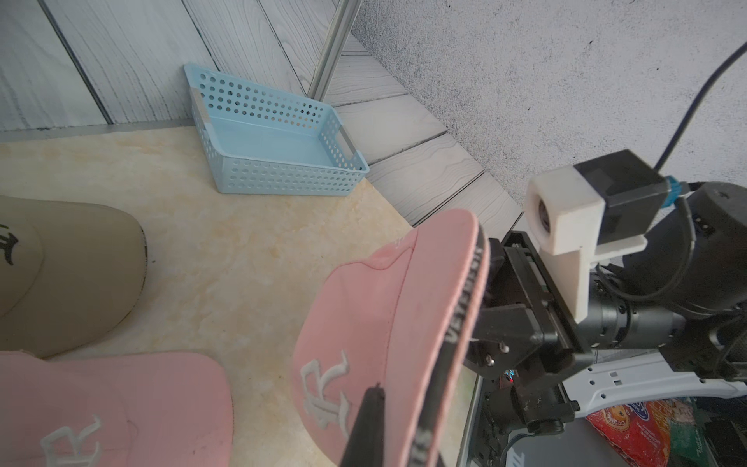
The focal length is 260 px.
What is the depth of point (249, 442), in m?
0.281
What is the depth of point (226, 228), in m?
0.395
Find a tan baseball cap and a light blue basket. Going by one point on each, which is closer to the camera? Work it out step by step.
Tan baseball cap: pixel (74, 253), depth ≈ 26.6 cm
Light blue basket: pixel (278, 146), depth ≈ 54.1 cm
Compare the depths: 26.6 < 54.1
Answer: tan baseball cap
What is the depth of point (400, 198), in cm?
73.3
